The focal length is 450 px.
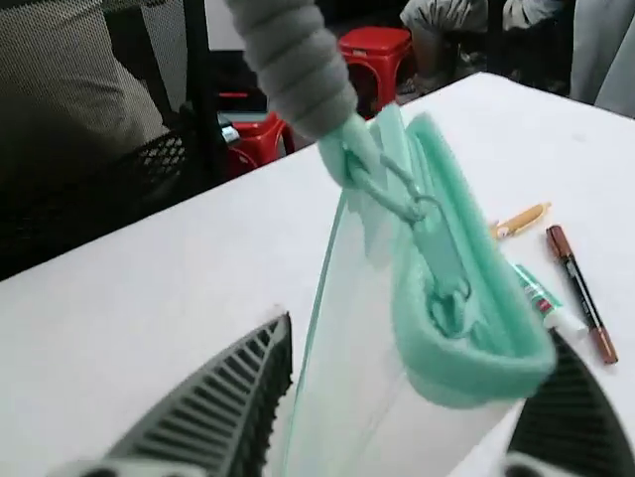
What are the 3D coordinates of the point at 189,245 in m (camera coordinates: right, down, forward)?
(-0.122, 0.003, 0.431)

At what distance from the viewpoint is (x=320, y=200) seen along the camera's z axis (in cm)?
45.0

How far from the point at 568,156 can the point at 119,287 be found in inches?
17.37

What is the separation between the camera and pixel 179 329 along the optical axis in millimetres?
360

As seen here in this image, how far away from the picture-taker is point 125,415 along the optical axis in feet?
1.02

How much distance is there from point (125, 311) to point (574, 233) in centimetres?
38.0

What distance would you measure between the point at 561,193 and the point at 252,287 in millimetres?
287

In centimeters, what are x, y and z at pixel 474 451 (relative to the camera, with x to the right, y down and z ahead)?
(9.1, 12.0, 25.8)

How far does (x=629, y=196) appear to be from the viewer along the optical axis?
1.269 ft

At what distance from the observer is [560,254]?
34.6 centimetres

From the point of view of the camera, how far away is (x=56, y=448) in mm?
301

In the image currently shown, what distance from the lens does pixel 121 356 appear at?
0.35 meters

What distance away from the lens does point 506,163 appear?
447 mm

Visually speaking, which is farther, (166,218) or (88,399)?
(166,218)

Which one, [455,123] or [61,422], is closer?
[61,422]

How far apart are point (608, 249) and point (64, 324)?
0.45m

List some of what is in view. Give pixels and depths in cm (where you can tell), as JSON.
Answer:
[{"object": "brown marker", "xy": [580, 299], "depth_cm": 31.9}, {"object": "slim orange pen", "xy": [521, 220], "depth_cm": 37.8}, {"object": "white table", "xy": [150, 299], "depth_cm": 38.7}, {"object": "translucent mint-green fabric pouch", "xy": [437, 299]}]
